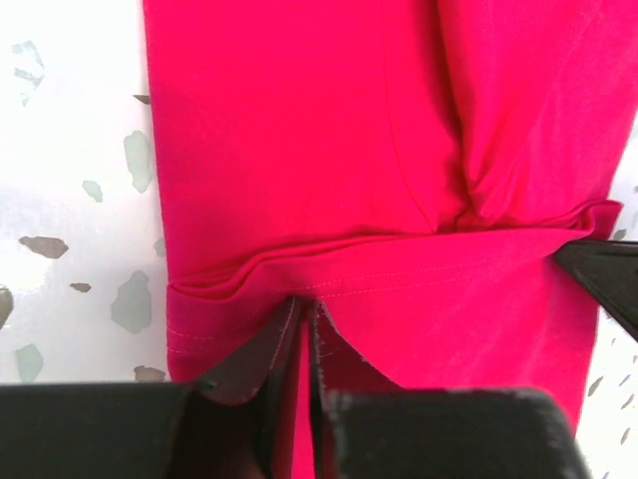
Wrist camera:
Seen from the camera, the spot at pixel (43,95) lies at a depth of 4.0 in.
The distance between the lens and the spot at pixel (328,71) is 5.2 in.
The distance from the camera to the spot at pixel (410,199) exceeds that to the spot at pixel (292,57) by 1.4 in.
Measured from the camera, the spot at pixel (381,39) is 5.4 in away.
